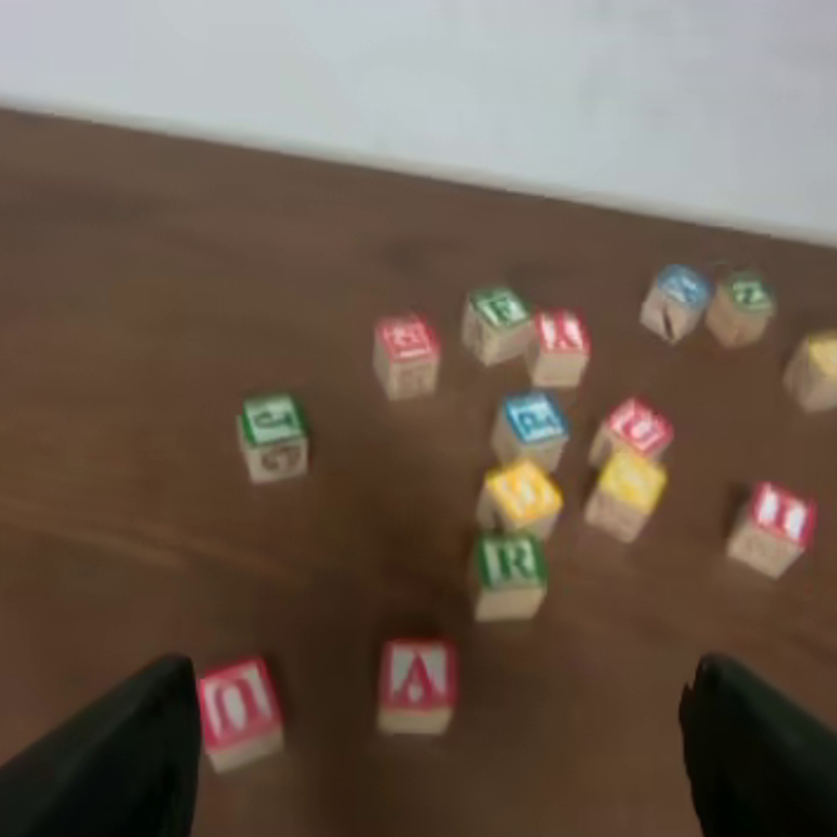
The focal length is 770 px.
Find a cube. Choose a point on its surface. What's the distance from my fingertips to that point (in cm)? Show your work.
Where the fingertips would meet: at (429, 696), depth ≈ 9.5 cm
Cube: at (413, 684), depth ≈ 31.8 cm
Forward = object depth - fingertip depth = 31.8 - 9.5 = 22.3 cm
Right of the fingertips ≈ -0.9 cm
Down from the fingertips ≈ 7.4 cm
Total distance = sqrt(forward^2 + right^2 + down^2) = sqrt(22.3^2 + (-0.9)^2 + 7.4^2) = 23.5 cm
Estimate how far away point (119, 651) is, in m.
0.340
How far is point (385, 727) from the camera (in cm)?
33.0
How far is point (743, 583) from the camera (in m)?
0.402
